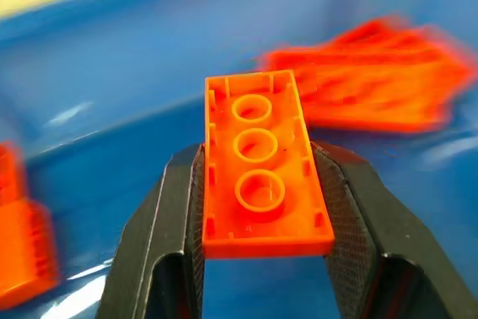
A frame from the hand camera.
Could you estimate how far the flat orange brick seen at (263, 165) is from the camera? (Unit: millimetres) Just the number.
89
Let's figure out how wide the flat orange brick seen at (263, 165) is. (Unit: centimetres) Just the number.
2.8
